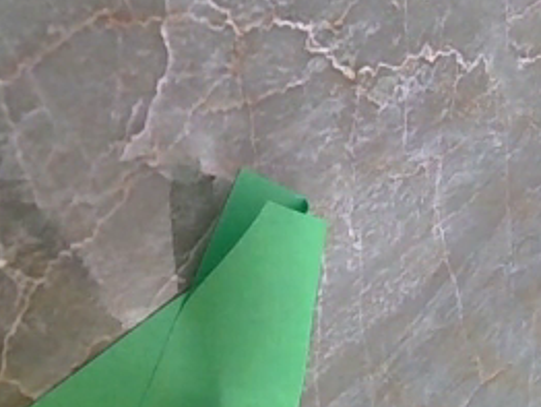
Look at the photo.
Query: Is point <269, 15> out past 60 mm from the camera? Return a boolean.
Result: True
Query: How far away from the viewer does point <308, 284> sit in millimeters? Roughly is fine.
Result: Somewhere near 98 mm.
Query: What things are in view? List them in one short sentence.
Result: A folded piece of green paper lies on a grey, marble-like surface with pale veins.
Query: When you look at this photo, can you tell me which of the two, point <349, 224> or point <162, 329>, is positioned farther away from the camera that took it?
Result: Point <349, 224> is more distant.
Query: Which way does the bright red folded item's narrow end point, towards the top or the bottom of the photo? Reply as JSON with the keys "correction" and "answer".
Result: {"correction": "The folded item is green, not red.", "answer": "top"}
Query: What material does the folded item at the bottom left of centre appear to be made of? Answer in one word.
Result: Paper
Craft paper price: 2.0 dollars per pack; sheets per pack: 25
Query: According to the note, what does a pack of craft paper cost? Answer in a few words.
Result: 2.0 dollars per pack
